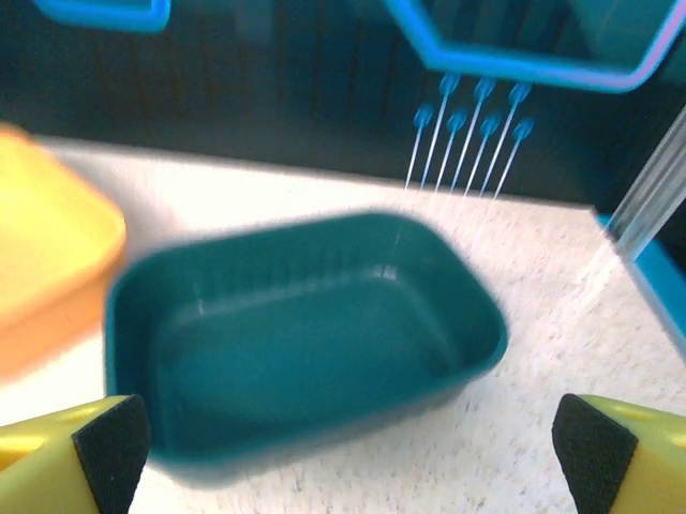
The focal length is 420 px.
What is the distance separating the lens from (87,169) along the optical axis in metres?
0.47

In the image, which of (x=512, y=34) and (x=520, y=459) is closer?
(x=520, y=459)

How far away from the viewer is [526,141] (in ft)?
1.54

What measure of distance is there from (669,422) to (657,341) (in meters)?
0.37

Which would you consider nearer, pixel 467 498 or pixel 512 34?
pixel 467 498

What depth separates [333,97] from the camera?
0.45 metres

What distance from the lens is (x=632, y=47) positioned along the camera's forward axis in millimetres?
398

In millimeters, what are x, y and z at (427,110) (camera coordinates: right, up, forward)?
(89, 162, 450)

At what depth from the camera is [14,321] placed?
249mm

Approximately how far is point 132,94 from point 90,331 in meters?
0.28

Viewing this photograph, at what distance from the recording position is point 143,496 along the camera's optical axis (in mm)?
240

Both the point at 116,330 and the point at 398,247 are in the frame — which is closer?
the point at 116,330

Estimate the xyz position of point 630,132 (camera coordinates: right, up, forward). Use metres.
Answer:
(0.314, 0.142, 0.456)

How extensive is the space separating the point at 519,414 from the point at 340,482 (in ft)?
0.46

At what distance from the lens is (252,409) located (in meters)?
0.28

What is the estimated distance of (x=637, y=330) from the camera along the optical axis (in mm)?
373

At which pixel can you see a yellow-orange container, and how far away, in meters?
(43,268), 0.350 meters

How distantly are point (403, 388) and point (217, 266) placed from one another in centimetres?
16.6
